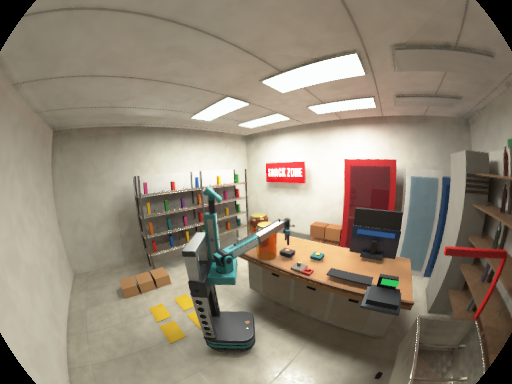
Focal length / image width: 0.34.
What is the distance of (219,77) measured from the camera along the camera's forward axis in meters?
1.802

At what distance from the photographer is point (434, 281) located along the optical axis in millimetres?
1374

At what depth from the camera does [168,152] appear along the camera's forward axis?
3855mm

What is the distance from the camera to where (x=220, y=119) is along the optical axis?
12.040 ft

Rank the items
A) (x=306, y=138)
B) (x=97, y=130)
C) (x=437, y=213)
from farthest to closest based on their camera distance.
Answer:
(x=306, y=138)
(x=97, y=130)
(x=437, y=213)

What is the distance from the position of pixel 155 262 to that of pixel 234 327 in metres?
2.611

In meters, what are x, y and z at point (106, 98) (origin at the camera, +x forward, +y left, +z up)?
(1.578, 2.092, 1.308)

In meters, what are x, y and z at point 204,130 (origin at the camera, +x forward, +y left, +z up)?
(4.549, 1.431, 1.709)

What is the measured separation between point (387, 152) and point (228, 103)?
333.1cm

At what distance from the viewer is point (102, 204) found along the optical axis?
2736mm

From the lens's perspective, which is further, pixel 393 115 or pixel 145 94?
pixel 393 115

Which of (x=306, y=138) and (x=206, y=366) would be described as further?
(x=306, y=138)

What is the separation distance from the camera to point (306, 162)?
172.29 inches

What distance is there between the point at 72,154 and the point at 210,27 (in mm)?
3634

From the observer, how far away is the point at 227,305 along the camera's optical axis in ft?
7.243

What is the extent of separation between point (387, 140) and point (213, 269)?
12.946ft

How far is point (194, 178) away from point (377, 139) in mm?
4232

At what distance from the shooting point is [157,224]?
3287mm

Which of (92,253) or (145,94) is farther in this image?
(92,253)

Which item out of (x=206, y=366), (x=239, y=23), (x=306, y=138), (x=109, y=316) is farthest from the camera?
(x=306, y=138)

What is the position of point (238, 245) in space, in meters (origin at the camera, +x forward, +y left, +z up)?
(1.519, 0.156, -0.478)

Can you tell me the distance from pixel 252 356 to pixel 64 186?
4.342 metres

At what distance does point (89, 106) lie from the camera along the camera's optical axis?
5.162 ft
